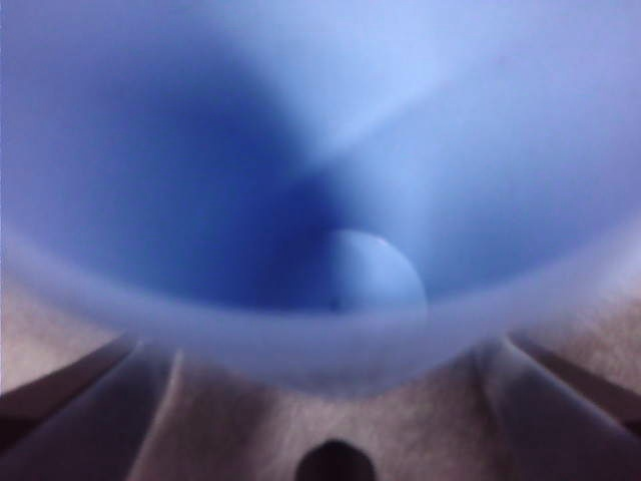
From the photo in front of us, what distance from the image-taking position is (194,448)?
0.406ft

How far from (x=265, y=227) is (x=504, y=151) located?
0.217 feet

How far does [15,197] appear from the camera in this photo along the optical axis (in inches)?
3.49

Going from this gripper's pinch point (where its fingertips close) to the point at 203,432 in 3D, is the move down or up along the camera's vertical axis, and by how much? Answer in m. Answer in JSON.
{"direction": "down", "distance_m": 0.028}

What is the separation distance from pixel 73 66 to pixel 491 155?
83 mm

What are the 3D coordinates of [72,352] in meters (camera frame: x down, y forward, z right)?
(0.034, 0.138, -0.078)

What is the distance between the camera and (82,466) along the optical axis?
0.084m

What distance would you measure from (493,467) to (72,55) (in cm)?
13.4

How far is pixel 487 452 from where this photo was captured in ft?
0.397

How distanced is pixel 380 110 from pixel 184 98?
44 mm

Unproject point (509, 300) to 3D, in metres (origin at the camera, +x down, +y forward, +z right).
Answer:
(0.015, 0.111, 0.044)

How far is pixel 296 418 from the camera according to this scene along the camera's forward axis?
0.415 ft

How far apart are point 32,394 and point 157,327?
0.106 feet

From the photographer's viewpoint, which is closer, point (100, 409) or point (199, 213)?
point (100, 409)

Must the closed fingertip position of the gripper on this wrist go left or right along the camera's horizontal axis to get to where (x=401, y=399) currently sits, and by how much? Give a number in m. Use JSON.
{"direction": "right", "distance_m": 0.021}

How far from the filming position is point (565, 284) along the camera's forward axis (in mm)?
109

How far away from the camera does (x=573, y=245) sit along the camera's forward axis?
94mm

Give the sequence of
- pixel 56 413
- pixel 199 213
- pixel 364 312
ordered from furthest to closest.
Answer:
pixel 364 312 → pixel 199 213 → pixel 56 413

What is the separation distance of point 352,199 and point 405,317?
3.7cm

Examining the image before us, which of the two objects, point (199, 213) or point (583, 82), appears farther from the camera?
point (199, 213)

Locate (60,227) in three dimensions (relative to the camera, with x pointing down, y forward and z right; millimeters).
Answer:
(-2, 95, -56)

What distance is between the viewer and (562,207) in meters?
0.090

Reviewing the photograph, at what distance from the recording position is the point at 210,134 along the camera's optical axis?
0.103 meters

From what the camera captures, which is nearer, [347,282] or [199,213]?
[199,213]

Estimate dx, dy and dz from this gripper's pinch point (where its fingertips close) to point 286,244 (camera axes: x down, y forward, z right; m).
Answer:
(-0.024, 0.005, -0.013)

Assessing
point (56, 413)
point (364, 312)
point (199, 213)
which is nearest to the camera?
point (56, 413)

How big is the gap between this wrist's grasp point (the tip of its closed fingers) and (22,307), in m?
0.098
